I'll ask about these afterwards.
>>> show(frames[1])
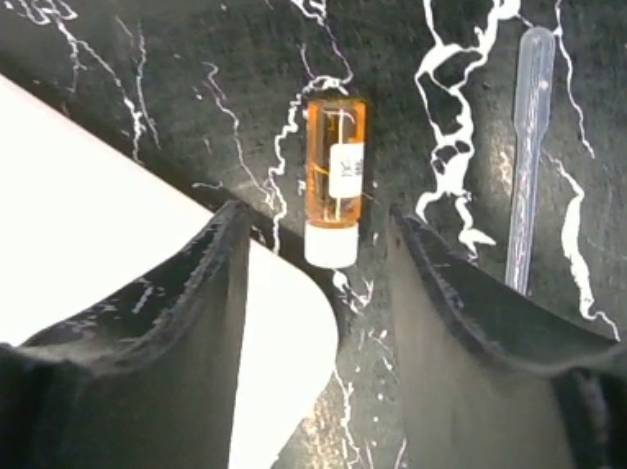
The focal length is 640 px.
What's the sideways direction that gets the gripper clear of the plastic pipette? Left
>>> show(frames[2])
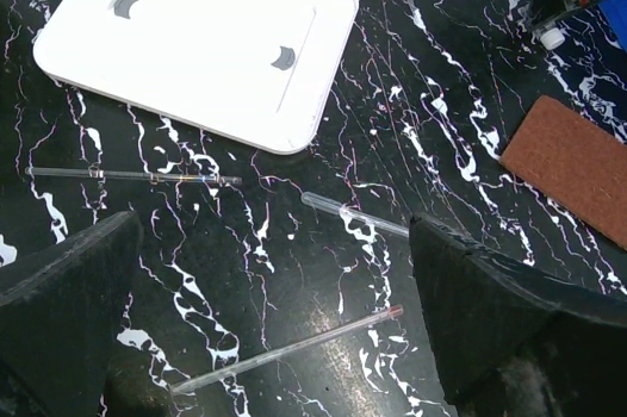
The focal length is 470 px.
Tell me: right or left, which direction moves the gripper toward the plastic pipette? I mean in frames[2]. Left
